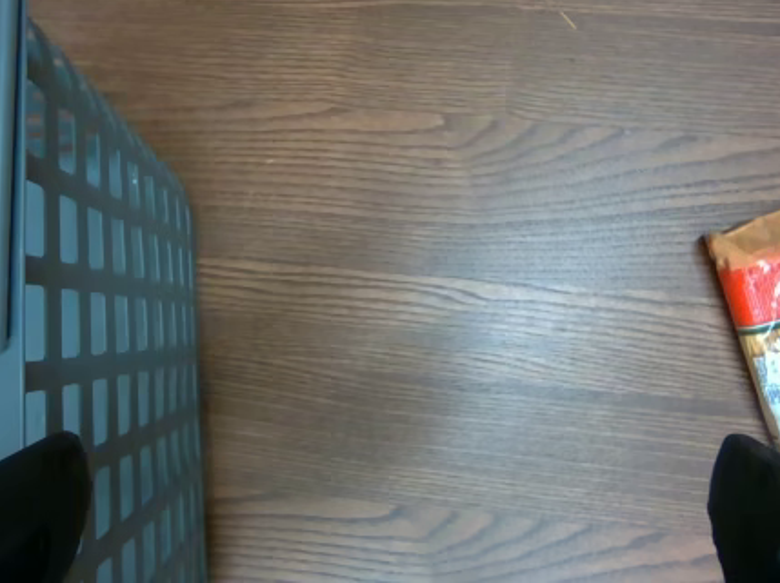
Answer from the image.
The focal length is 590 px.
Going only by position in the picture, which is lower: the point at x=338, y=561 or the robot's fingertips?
the point at x=338, y=561

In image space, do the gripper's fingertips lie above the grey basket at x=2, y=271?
no

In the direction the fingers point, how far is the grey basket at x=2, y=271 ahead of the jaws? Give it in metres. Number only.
0.076

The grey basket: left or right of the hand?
left

